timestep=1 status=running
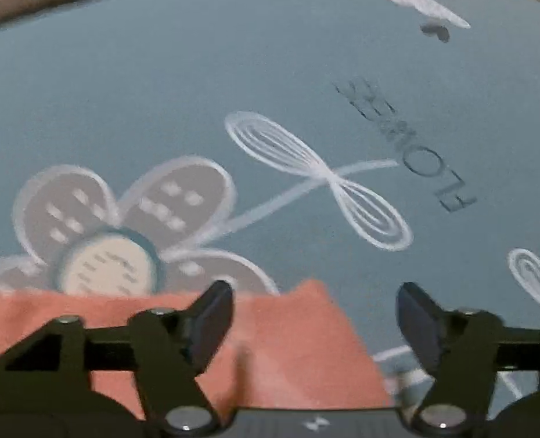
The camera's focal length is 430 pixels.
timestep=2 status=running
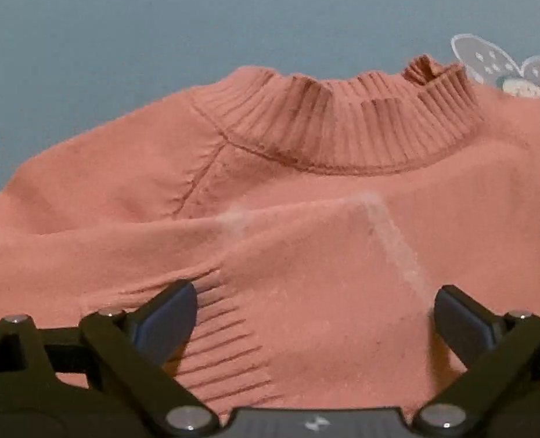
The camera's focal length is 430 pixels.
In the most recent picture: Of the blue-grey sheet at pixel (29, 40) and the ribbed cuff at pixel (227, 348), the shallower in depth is the ribbed cuff.
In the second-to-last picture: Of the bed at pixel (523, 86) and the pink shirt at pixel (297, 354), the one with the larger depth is the bed.
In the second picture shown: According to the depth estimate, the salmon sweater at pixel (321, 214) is 16.5 cm from the camera.
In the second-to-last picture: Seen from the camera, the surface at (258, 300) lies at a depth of 19.3 cm.
